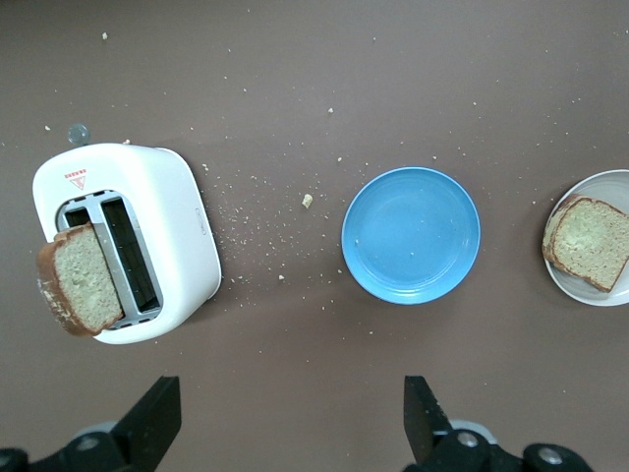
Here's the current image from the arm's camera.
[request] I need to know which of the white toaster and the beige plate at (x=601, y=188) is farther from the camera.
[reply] The beige plate.
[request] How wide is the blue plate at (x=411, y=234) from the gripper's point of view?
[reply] 19.8 centimetres.
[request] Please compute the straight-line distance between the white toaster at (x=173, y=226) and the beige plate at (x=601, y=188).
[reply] 58.8 centimetres.
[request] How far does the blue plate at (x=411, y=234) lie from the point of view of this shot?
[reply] 55.8 centimetres.
